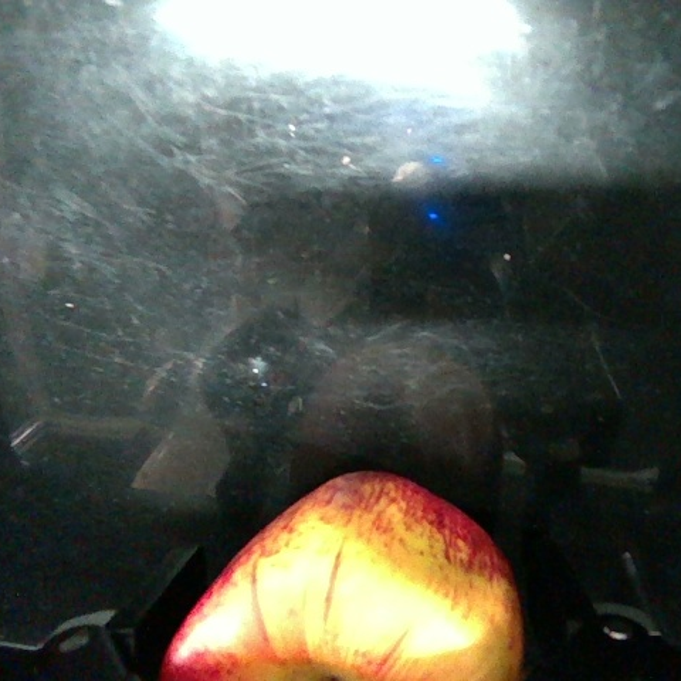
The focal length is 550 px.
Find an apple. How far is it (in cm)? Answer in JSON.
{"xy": [373, 582], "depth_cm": 10.7}
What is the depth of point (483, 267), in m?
0.124
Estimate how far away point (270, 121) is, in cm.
11.6
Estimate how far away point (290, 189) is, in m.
0.122
